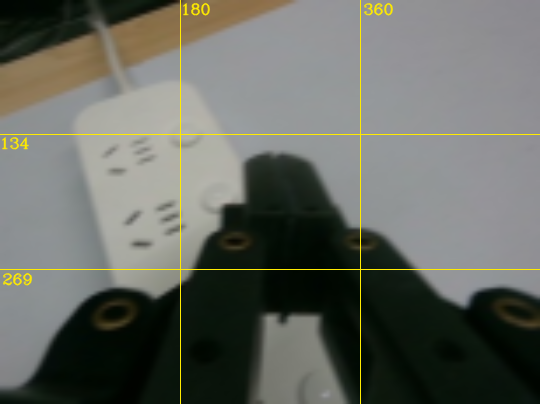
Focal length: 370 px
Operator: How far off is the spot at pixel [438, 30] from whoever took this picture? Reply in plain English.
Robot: Approximately 28.8 cm.
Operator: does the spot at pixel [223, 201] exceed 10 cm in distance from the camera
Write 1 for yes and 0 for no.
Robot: 1
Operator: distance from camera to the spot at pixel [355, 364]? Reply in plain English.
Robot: Estimated at 6.9 cm.
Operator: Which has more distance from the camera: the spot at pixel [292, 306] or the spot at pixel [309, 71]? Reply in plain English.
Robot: The spot at pixel [309, 71], by depth.
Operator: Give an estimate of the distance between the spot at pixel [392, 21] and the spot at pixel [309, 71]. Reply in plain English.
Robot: 9.5 cm or so.
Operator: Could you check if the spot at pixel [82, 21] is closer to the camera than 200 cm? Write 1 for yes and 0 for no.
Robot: 1
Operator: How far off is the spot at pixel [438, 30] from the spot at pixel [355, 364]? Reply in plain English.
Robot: Just about 29.5 cm.
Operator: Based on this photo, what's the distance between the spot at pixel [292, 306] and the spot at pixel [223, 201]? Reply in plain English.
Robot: Best guess: 7.5 cm.
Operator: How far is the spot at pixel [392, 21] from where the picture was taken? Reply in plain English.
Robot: Roughly 29.6 cm from the viewpoint.
